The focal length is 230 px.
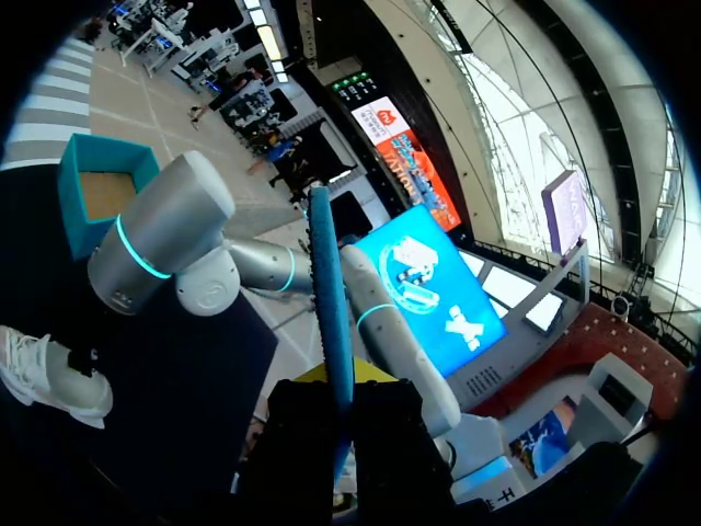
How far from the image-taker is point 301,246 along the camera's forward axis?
5.886 metres

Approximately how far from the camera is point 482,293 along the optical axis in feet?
4.157

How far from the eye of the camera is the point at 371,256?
149.6 centimetres

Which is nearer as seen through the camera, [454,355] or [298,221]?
[454,355]

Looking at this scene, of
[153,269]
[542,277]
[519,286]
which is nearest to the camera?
[153,269]

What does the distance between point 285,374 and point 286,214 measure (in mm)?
4864

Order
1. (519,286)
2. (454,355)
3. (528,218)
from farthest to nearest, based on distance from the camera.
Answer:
1. (528,218)
2. (519,286)
3. (454,355)

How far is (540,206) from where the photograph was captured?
4.011m

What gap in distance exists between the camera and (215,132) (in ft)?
12.802

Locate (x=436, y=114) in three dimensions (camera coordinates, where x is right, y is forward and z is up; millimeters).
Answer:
(2582, 5363, 4520)

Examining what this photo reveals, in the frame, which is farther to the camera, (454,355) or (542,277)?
(542,277)

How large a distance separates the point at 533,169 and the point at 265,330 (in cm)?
623.2

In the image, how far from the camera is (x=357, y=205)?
761.2cm

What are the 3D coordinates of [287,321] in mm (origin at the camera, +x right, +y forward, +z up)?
(-815, 2968, -710)

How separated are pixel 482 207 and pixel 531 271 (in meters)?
3.482

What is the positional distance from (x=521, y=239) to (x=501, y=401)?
4.978 m

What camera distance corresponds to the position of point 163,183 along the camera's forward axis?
155 millimetres

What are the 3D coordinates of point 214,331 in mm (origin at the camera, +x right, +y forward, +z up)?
(-449, 661, -211)

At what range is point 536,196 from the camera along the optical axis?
13.392 ft

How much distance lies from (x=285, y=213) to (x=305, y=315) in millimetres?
3423

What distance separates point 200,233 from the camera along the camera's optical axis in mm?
193

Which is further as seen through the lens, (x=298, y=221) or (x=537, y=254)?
(x=298, y=221)

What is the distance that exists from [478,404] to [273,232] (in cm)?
445.5
